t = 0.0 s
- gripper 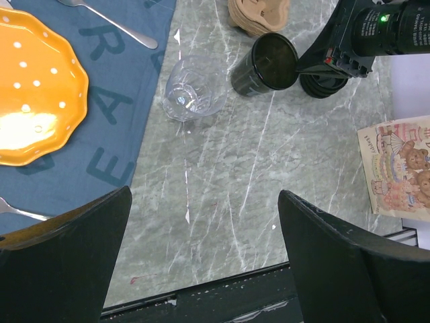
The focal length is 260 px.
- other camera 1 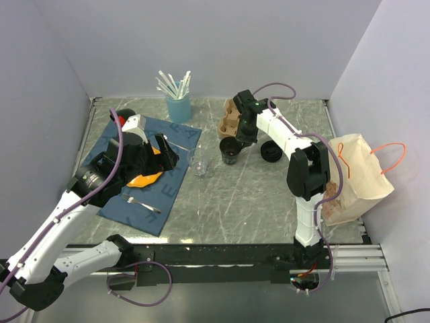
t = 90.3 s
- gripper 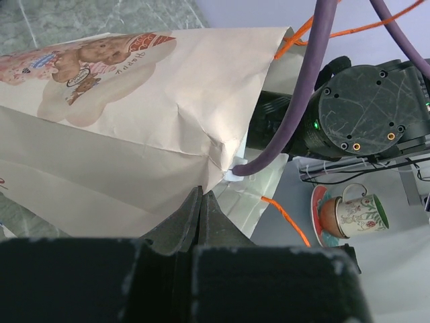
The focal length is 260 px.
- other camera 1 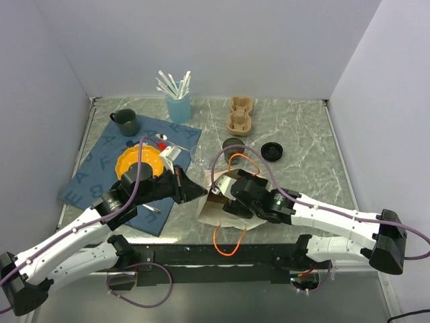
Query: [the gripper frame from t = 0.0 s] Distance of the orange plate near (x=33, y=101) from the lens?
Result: It's about 34.0 cm away.
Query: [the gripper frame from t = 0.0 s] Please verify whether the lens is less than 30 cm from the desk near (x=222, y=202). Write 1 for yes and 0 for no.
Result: 0
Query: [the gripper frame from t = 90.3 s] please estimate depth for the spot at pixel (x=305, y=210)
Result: Estimated at 79.7 cm.
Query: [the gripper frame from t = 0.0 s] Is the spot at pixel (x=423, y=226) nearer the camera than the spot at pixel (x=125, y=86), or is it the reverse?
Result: The spot at pixel (x=125, y=86) is in front.
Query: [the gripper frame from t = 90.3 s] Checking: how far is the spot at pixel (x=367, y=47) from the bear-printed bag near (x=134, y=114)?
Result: It's about 63.6 cm.
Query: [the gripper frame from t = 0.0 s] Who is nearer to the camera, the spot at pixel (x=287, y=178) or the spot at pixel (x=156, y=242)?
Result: Going with the spot at pixel (x=156, y=242).
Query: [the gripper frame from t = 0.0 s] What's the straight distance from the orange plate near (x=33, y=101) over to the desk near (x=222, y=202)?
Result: Somewhere around 31.6 cm.
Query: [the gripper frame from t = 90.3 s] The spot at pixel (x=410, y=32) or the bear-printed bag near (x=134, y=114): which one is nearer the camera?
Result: Looks like the bear-printed bag near (x=134, y=114).
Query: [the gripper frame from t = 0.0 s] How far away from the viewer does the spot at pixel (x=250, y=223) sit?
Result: 48.8 cm or so.
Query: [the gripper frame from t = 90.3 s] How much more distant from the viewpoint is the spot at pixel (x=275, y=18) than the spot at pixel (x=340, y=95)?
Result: The gap is 47.4 cm.
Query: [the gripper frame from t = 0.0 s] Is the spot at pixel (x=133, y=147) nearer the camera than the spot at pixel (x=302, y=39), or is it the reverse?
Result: Looks like the spot at pixel (x=133, y=147).
